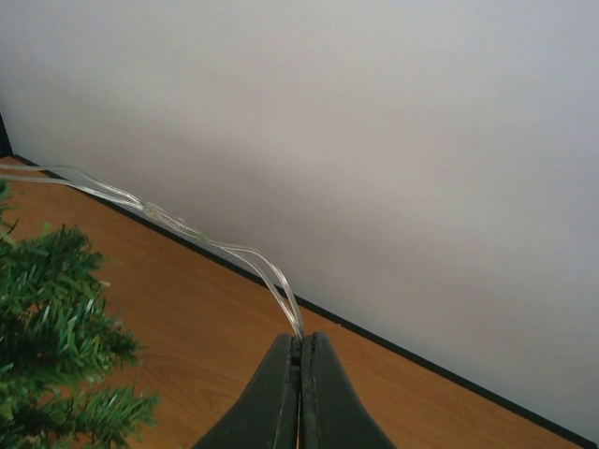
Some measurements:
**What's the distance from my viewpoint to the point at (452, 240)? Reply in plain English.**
45.8 centimeters, roughly.

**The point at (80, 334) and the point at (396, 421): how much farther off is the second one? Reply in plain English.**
It's 26.9 centimeters farther away.

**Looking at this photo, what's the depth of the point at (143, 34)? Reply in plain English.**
48.3 centimeters.

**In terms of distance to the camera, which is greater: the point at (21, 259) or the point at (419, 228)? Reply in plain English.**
The point at (419, 228), it's more distant.

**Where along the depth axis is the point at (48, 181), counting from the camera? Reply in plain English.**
Somewhere near 67.0 centimeters.

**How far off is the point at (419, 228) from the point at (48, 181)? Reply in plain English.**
Around 65.6 centimeters, point to point.

